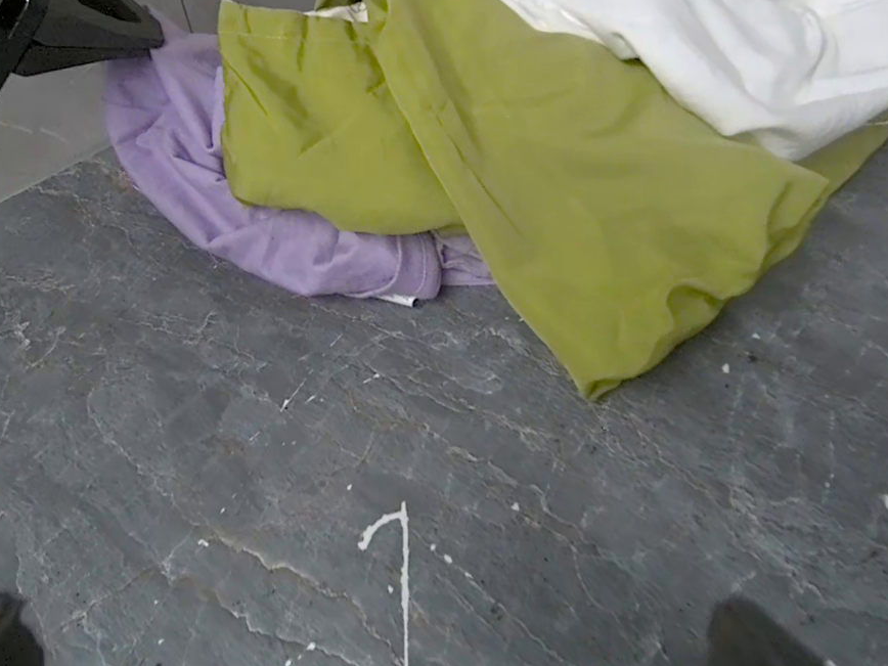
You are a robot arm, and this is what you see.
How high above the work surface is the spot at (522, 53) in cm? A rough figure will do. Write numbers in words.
ten centimetres
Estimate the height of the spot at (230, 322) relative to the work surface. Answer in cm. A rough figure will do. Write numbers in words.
zero centimetres
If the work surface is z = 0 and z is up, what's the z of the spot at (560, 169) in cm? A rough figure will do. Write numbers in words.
seven centimetres
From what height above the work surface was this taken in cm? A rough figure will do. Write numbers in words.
twenty-eight centimetres
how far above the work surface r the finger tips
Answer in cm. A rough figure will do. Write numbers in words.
eighteen centimetres
